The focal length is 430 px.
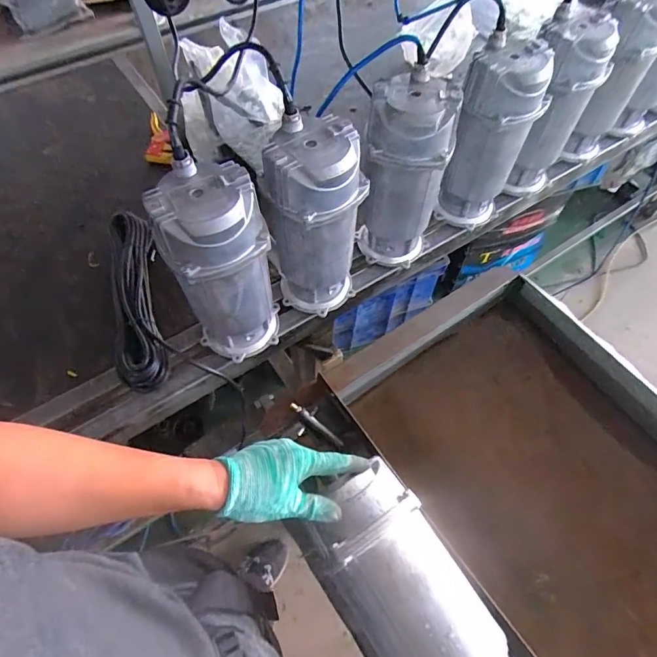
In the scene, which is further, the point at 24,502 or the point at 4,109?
the point at 4,109

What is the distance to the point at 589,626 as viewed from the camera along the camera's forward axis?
65.2cm

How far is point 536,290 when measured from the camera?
30.70 inches

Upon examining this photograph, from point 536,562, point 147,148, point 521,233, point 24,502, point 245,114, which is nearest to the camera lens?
point 24,502

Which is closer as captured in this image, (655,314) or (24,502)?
(24,502)

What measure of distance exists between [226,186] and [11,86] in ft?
3.19

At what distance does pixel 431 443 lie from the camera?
31.09 inches

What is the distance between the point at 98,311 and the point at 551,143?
89.4 centimetres

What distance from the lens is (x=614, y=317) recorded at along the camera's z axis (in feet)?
5.63

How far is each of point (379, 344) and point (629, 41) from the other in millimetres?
679

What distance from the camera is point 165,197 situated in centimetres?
47.3

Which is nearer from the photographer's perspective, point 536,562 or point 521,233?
point 536,562

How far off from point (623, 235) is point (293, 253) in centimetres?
187.1

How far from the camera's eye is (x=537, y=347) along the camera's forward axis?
2.570 feet

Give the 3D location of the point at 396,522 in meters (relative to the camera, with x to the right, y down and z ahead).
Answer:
(0.074, 0.209, 0.461)

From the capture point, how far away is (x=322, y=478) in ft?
1.63

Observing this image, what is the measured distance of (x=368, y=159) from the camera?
653mm

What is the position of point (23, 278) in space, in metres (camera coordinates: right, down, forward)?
(-0.565, -0.093, 0.791)

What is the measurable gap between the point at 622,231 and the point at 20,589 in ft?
7.53

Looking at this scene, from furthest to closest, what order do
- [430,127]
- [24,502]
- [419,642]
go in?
[430,127] > [419,642] > [24,502]

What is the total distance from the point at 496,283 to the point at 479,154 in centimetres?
22.8

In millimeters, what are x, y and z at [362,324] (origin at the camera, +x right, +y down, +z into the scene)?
(121, -13, 1501)

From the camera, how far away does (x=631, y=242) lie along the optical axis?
1.88 metres
